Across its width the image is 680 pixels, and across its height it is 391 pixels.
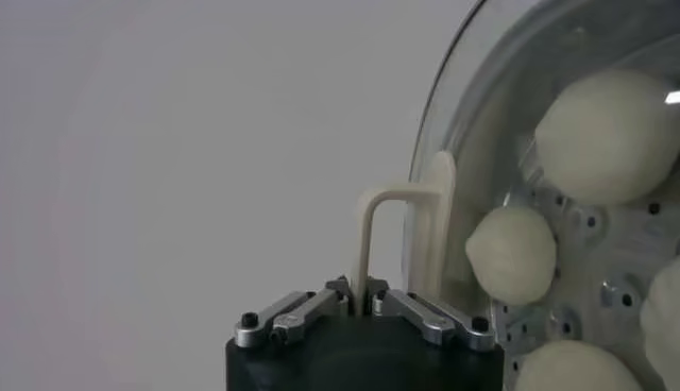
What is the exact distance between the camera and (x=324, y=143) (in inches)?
19.13

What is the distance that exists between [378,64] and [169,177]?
0.325m

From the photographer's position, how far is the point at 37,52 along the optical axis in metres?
0.439

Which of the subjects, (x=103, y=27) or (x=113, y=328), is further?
(x=113, y=328)

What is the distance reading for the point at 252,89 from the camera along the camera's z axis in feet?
1.541

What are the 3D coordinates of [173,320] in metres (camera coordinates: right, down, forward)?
(-0.237, 0.174, 0.489)

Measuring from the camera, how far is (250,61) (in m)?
0.466

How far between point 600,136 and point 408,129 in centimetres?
31.6

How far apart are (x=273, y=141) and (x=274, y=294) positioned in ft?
0.706

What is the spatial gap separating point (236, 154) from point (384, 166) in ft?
0.673

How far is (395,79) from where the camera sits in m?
0.486

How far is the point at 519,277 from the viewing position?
0.229 meters

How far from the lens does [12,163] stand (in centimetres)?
44.8

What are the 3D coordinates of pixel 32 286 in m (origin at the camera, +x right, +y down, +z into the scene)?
(-0.416, 0.120, 0.465)

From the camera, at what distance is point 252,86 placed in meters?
0.469
